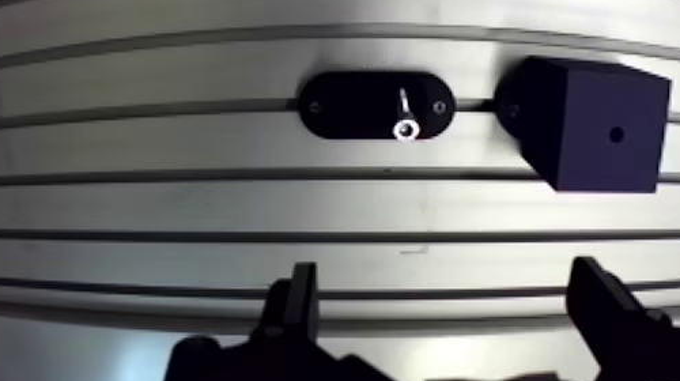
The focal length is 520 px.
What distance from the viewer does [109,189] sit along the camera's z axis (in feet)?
1.251

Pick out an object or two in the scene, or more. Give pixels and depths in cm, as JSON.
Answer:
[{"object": "slotted aluminium table", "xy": [188, 211], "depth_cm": 38.5}, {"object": "black oval holder", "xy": [344, 106], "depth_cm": 33.7}, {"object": "silvery bolt", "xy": [407, 131], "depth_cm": 30.9}, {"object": "dark blue cube", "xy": [595, 123], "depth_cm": 28.1}]

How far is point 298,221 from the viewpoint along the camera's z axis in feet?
1.260

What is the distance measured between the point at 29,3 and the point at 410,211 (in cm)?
33.5

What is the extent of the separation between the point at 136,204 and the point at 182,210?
0.039 m

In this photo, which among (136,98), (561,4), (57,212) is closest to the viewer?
(561,4)

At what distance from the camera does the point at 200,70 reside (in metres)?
0.349

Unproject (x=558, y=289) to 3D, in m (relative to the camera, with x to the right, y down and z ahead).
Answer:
(0.183, 0.081, 0.405)

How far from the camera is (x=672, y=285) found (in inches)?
15.72

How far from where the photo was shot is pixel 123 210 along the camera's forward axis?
0.387 metres

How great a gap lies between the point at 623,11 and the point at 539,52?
75mm

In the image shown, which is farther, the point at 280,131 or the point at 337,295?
the point at 337,295

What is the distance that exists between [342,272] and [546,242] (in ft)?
0.531

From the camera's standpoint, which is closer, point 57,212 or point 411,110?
point 411,110

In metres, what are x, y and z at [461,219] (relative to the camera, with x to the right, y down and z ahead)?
(0.090, 0.021, 0.379)

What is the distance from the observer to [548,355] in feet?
1.341

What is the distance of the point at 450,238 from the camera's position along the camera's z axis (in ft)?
1.276

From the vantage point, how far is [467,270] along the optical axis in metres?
0.394
